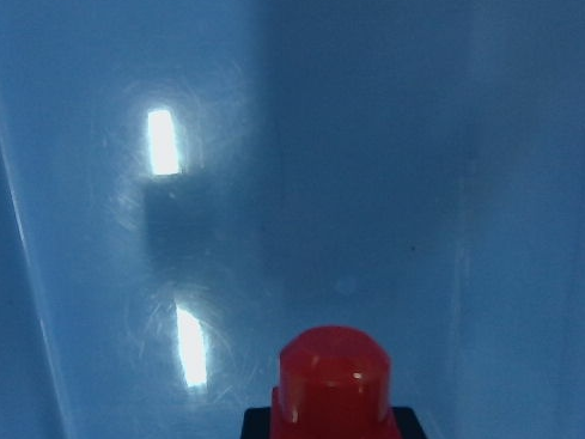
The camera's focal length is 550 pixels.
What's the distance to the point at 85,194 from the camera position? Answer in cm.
17.6 centimetres.
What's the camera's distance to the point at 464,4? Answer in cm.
17.1 centimetres.
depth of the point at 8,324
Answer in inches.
6.9 inches.
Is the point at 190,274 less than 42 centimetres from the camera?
Yep.
